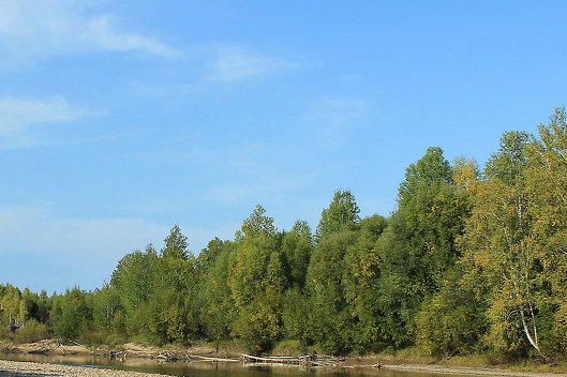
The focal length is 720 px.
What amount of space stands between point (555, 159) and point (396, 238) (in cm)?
1888

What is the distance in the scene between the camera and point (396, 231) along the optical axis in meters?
73.6

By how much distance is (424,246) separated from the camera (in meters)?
72.2

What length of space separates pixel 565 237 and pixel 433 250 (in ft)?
54.9

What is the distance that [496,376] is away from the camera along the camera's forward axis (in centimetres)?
5483

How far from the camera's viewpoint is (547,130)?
60.2 meters

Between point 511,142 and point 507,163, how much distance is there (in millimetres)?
9961

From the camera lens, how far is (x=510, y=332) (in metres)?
59.7

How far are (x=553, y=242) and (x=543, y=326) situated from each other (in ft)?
23.2

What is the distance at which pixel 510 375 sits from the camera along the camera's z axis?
55.5m

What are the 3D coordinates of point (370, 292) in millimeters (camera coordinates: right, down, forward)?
(8754, 10945, 75266)

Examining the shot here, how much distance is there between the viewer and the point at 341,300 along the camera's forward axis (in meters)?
79.7

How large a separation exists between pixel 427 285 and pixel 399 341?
6.27 metres

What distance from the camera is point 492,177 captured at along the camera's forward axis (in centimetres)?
6661

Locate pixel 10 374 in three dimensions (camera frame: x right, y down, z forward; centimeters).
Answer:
(-1219, 827, 3008)

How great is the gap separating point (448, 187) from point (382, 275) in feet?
35.1

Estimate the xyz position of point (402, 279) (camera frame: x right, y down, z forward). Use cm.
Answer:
(1133, 900, 7157)

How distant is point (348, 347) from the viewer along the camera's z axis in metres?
76.0
